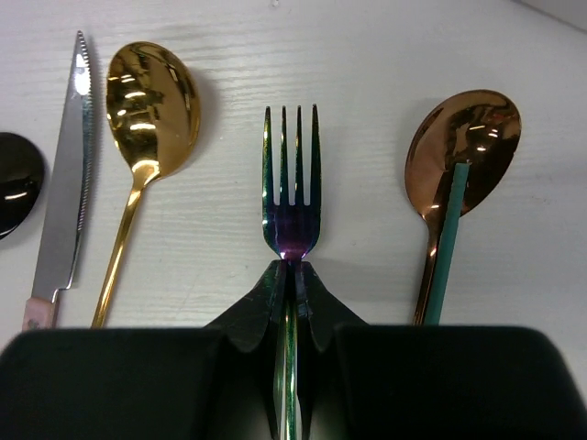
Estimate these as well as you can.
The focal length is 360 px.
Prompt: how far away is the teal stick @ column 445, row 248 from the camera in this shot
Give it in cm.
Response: approx. 15 centimeters

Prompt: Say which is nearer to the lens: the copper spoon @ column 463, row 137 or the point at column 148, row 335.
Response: the point at column 148, row 335

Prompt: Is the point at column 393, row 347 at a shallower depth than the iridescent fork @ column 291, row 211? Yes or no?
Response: yes

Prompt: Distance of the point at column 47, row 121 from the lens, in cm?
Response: approx. 16 centimeters

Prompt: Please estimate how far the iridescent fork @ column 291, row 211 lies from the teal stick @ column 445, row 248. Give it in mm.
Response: approx. 67 millimeters

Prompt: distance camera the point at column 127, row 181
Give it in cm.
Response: approx. 16 centimeters

